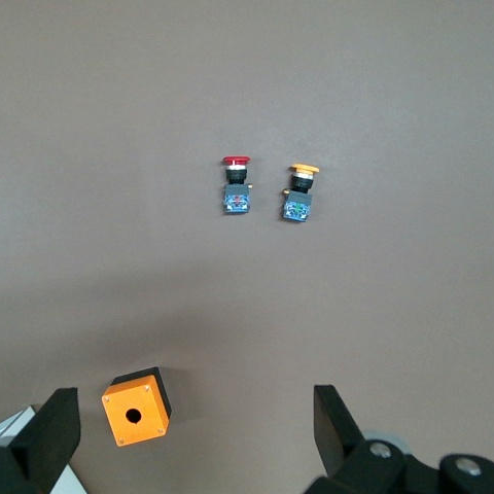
(1) Please say whether the orange box located at 136,406 lies to the right of the robot's hand. Answer yes or no.
Solution: No
(2) Approach-axis distance from fingertips to the orange box located at 136,406, please. Round it. Don't use digits.
Solution: Thirty-six centimetres
(3) how far is the orange box located at 136,406 off the gripper line vertically in the hand cam
Round it. Don't use digits.
Solution: Twenty centimetres down
